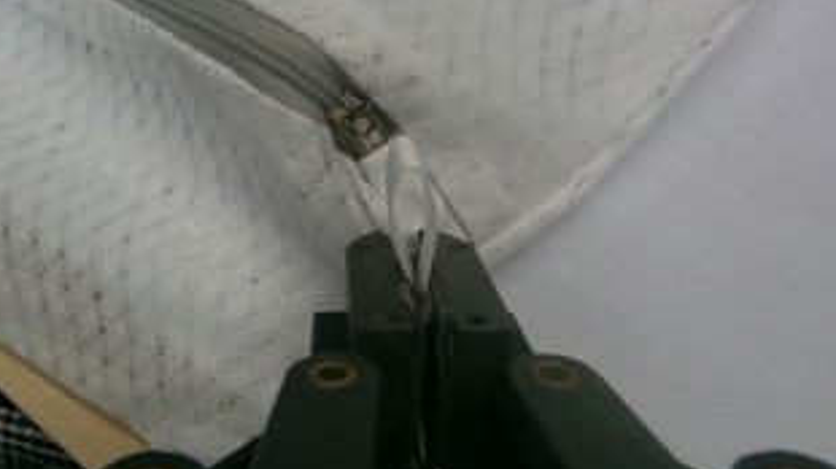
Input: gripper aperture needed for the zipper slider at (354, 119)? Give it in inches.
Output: 0.5 in
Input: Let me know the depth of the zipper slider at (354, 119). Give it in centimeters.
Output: 12.0 cm
